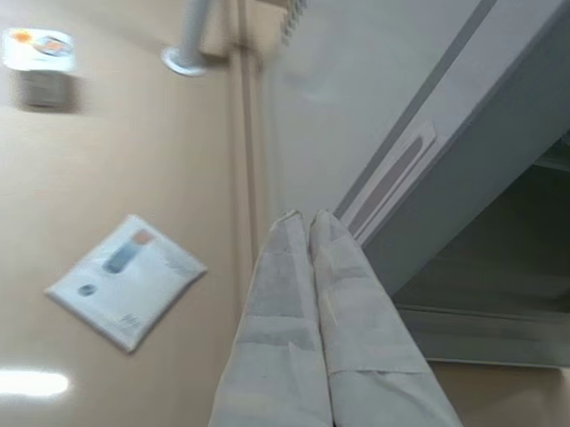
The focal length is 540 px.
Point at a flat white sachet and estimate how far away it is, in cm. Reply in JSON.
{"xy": [125, 280], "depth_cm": 54.5}
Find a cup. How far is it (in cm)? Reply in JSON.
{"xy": [38, 67], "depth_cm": 59.3}
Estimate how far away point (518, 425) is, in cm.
59.7
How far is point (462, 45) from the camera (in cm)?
29.8
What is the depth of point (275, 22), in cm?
83.9
